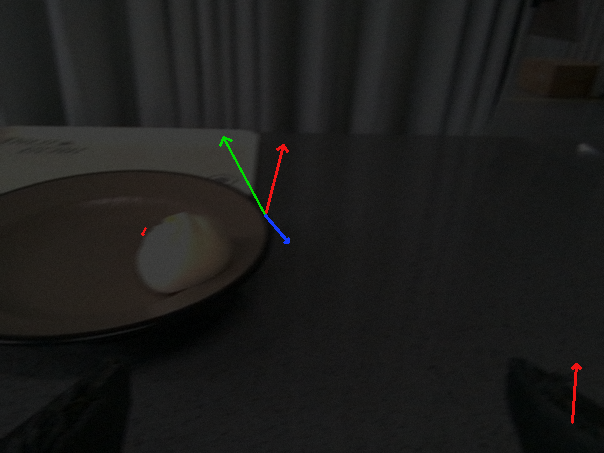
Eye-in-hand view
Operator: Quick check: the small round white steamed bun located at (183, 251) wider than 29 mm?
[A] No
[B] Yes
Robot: B
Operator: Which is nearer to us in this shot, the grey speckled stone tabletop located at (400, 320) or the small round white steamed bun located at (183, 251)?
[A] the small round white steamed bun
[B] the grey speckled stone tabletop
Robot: A
